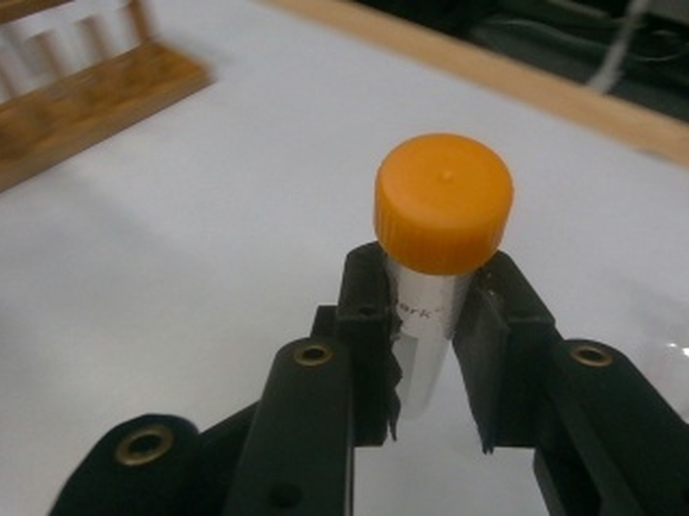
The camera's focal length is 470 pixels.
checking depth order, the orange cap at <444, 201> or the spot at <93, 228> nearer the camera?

The orange cap at <444, 201> is the nearer one.

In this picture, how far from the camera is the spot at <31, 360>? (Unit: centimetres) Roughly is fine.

It's about 24 centimetres away.

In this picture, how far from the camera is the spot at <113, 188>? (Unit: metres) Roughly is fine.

It's about 0.31 metres away.

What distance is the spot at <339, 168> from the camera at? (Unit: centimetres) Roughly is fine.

Depth: 33 centimetres.

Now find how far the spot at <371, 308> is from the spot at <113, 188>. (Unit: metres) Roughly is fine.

My estimate is 0.29 metres.

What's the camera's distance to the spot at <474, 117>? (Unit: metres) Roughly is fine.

Close to 0.37 metres.

